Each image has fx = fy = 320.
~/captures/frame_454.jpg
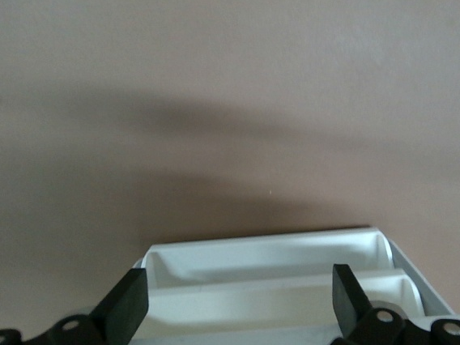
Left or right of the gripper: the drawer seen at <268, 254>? right
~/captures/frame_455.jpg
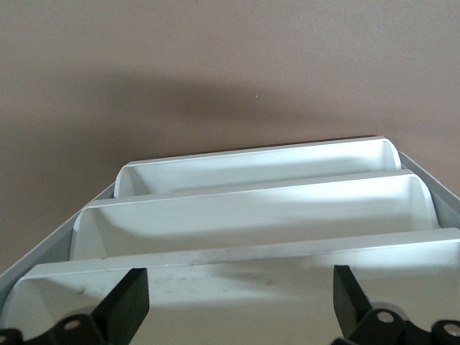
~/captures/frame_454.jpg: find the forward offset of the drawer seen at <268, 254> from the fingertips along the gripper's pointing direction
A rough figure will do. 17 cm
